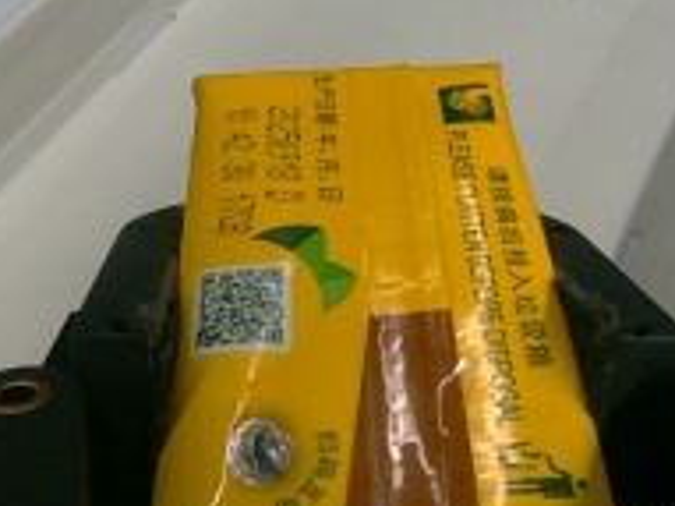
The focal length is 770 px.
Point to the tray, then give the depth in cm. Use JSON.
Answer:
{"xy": [673, 168], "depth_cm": 24.5}

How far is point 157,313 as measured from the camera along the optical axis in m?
0.078

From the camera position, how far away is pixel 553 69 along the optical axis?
27.0 centimetres

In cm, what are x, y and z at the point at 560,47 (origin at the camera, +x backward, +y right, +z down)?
(-27.5, 7.8, -7.3)

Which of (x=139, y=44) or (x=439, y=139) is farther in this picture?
(x=139, y=44)

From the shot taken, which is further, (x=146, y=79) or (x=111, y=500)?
(x=146, y=79)

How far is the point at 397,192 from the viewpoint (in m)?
0.092

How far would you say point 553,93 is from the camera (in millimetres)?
264

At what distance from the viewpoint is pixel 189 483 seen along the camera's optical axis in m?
0.072

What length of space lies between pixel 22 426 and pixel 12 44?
194 mm

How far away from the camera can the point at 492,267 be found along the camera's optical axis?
0.088 m

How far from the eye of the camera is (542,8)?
284 millimetres

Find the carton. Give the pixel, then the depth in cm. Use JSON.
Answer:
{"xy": [376, 362], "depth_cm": 8.0}

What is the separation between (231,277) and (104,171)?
0.173 meters

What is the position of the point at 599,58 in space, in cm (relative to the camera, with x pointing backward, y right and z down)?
(-27.3, 9.1, -6.8)

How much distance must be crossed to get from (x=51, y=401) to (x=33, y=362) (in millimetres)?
153

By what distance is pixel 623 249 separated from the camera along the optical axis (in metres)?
0.235

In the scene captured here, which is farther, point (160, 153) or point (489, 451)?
point (160, 153)
